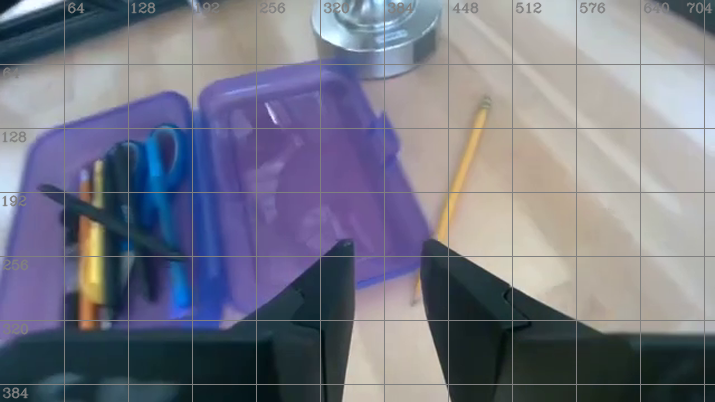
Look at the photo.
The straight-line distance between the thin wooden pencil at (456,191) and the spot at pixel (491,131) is 0.067m.
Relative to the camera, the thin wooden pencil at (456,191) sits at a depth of 0.262m.
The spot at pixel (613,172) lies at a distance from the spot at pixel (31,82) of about 0.585m.
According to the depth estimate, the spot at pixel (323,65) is 0.335m from the camera.
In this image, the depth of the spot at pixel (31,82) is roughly 0.410m.
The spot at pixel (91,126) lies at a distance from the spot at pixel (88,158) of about 0.029m.
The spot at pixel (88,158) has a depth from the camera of 0.328m.
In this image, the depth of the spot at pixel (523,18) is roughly 0.351m.
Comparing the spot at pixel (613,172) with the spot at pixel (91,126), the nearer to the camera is the spot at pixel (613,172).
